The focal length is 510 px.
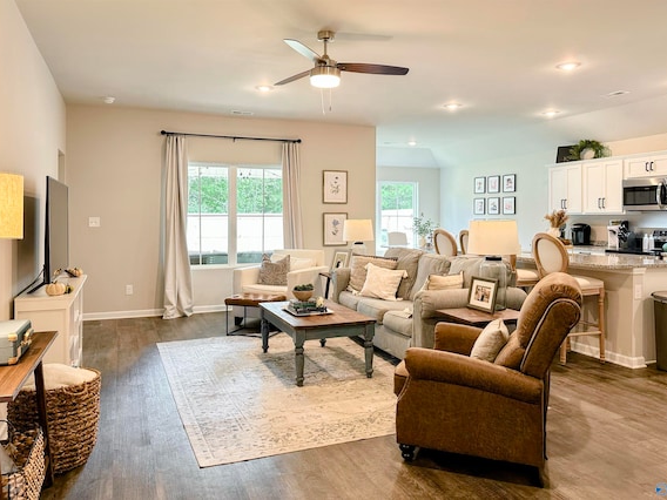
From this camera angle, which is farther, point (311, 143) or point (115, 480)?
point (311, 143)

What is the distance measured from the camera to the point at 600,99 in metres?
6.34

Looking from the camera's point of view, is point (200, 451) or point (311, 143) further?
point (311, 143)

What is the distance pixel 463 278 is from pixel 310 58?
2.18 m

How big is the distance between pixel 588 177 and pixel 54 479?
25.0 feet

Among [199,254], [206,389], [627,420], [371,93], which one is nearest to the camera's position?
[627,420]

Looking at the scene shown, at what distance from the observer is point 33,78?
4.15 meters

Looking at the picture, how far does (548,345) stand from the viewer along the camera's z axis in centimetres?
248

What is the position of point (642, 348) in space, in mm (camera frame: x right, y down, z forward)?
(2727, 864, 4563)

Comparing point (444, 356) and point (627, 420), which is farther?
point (627, 420)

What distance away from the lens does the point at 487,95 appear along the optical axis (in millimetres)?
6076

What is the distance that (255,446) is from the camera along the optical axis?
9.65 ft

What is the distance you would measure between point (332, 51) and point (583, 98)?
3.51 metres

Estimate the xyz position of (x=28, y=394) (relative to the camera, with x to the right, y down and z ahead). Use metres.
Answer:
(-1.53, 0.73, 2.56)

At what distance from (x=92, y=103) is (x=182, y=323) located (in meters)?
2.95

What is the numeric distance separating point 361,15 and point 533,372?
267 cm

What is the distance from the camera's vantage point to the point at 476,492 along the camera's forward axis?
247 cm

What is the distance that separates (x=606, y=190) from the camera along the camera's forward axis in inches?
292

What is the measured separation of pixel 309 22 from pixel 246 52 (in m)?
0.88

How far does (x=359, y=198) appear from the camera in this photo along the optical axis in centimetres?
803

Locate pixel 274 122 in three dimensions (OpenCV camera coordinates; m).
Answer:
(-0.86, -1.84, 7.41)

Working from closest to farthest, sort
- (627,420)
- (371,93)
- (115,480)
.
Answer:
1. (115,480)
2. (627,420)
3. (371,93)

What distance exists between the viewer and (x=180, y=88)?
222 inches
